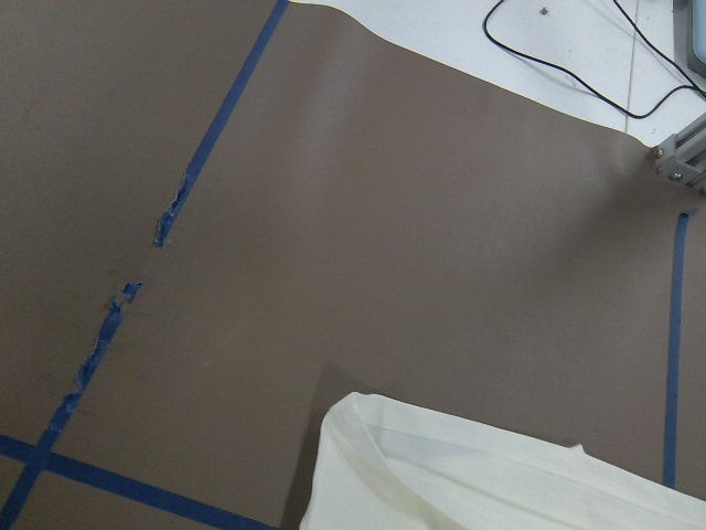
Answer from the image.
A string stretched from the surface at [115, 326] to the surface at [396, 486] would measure 204 millimetres.
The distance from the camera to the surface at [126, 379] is 314 millimetres.
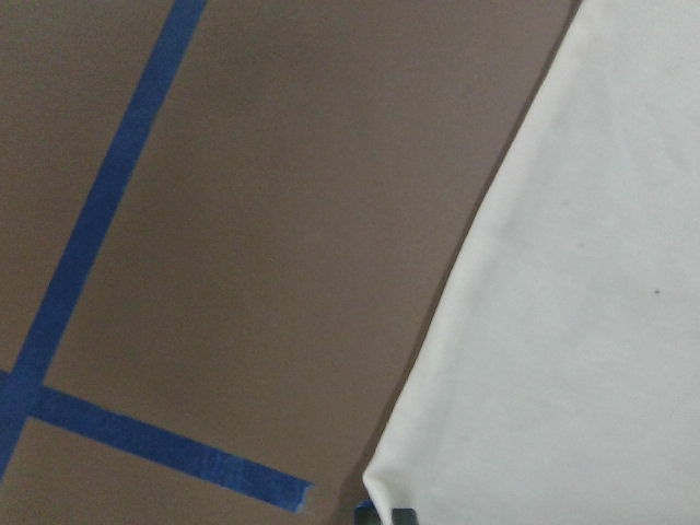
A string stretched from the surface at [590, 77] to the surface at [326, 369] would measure 134 millimetres.
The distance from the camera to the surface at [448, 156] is 170 millimetres.
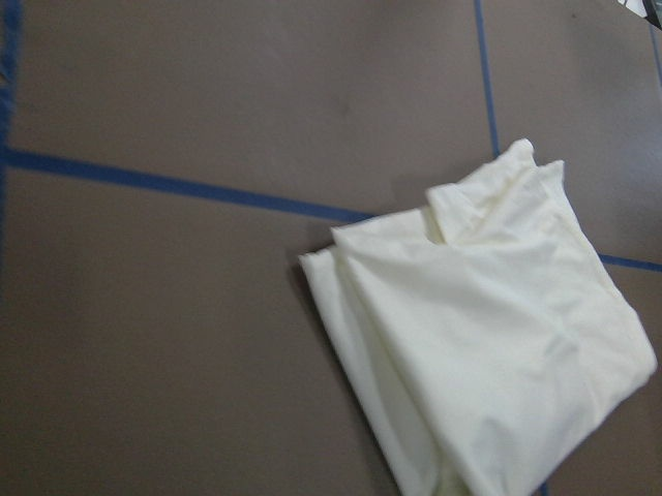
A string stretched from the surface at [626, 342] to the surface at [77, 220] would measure 492 millimetres.
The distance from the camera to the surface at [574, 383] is 404 millimetres.
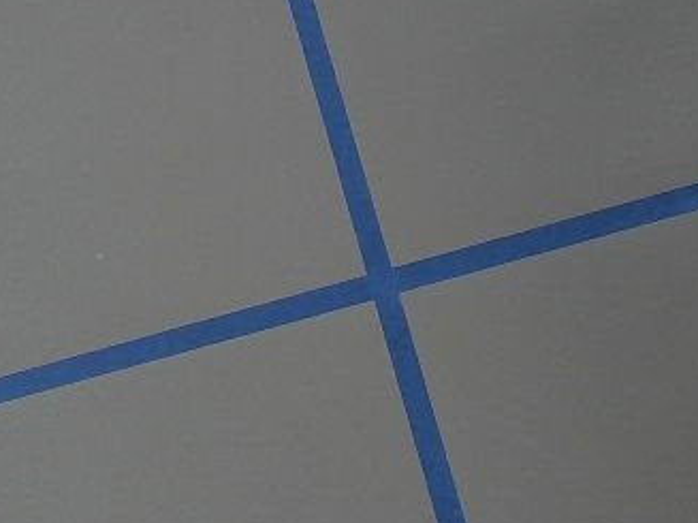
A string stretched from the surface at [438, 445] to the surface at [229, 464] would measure 79 millimetres.
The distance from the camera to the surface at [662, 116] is 388 millimetres.
